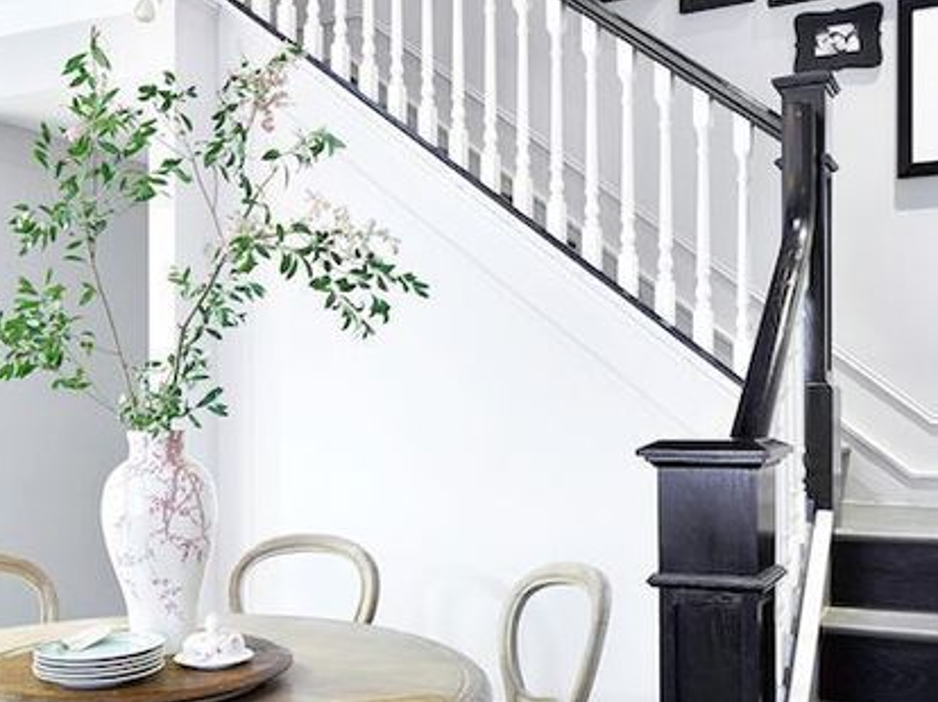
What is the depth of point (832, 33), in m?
3.893
